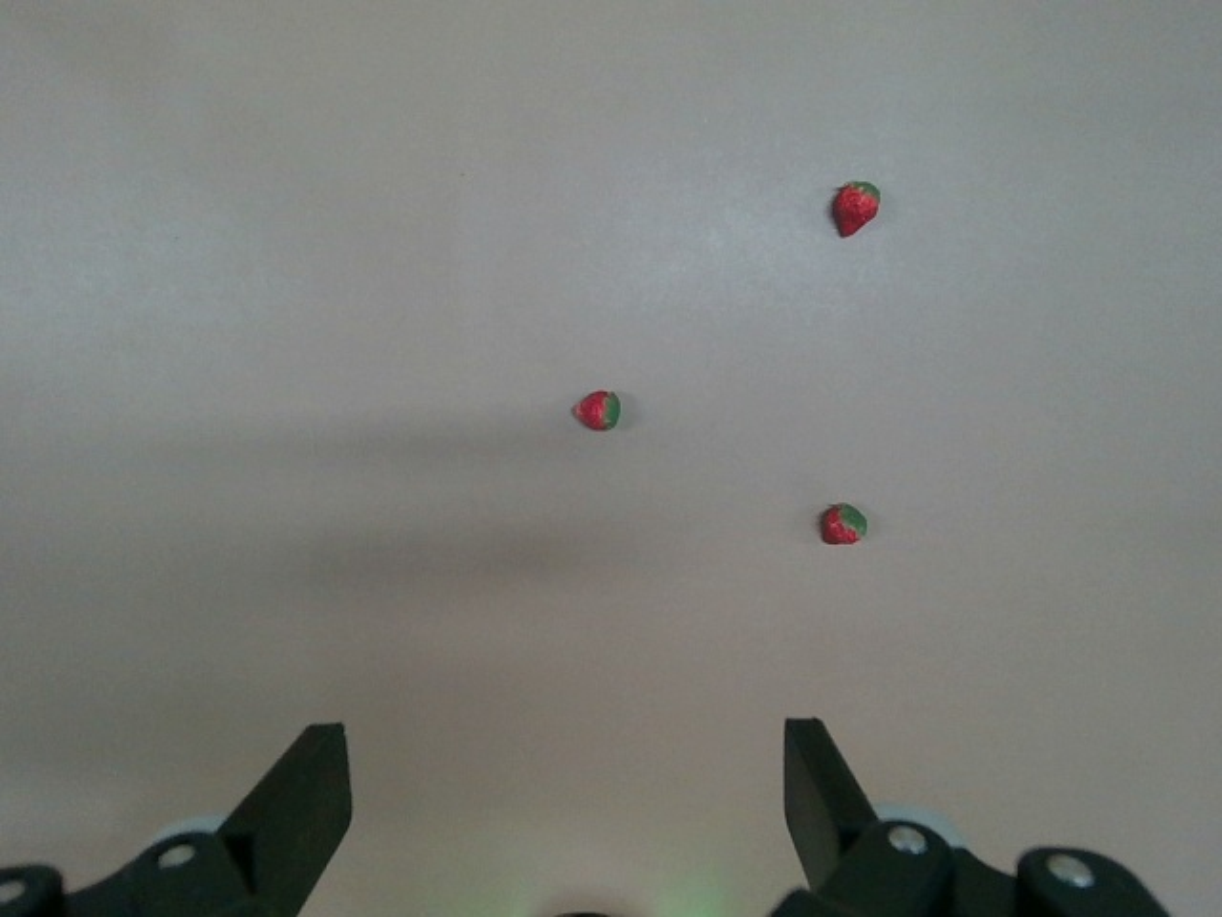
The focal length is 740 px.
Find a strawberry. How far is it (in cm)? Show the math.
Location: (854, 205)
Edge pixels: (856, 182), (856, 232)
Span in pixels = 232 - 182 = 50 px
Real span: about 3.6 cm
Distance = focal length * real span / span in pixels = 740 * 3.6 / 50 = 53.3 cm
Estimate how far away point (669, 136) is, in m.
0.558
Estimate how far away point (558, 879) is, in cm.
70.3
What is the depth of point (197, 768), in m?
0.689
